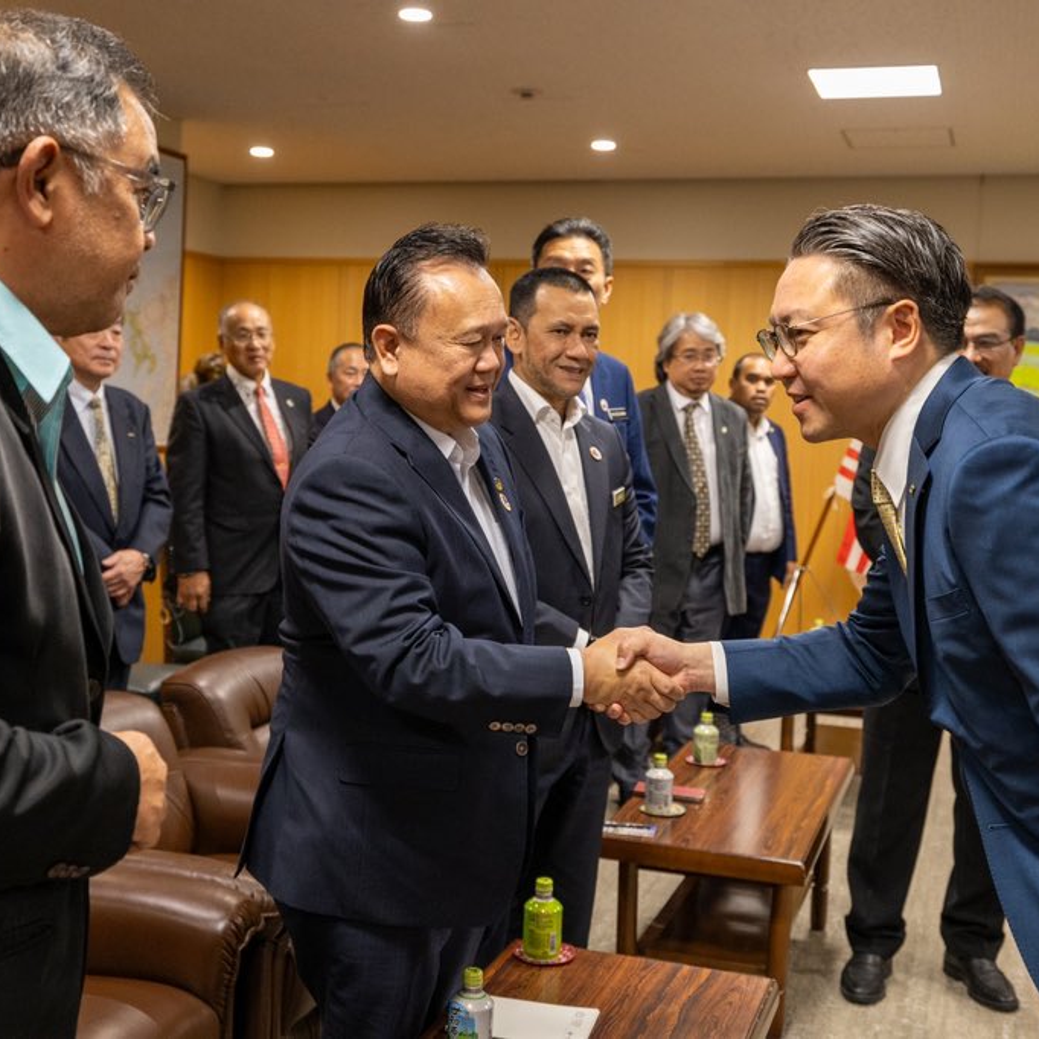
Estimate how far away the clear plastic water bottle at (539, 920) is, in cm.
240.6
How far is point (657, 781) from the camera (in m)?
3.539
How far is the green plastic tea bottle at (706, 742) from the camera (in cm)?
404.3
